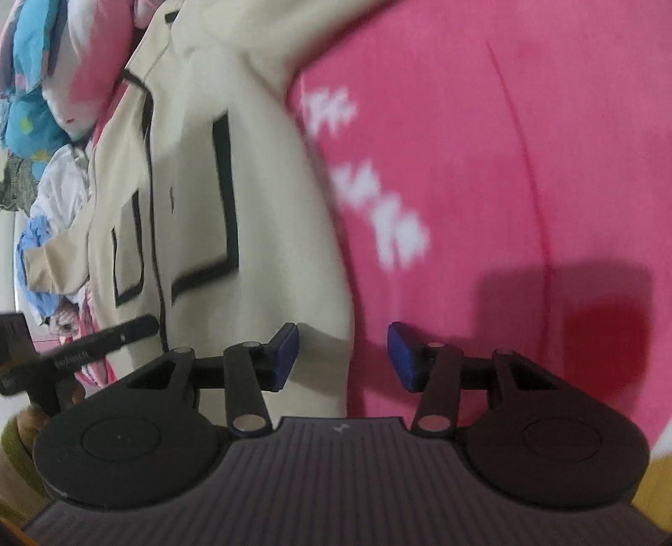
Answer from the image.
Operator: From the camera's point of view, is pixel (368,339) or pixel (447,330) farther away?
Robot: Of the two, pixel (447,330) and pixel (368,339), the farther is pixel (368,339).
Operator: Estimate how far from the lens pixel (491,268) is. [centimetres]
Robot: As far as I can tell, pixel (491,268) is 14.0 cm from the camera.
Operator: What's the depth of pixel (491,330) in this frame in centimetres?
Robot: Pixel (491,330) is at a depth of 13.9 cm.
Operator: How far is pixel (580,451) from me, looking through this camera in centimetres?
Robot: The depth of pixel (580,451) is 4.2 cm.
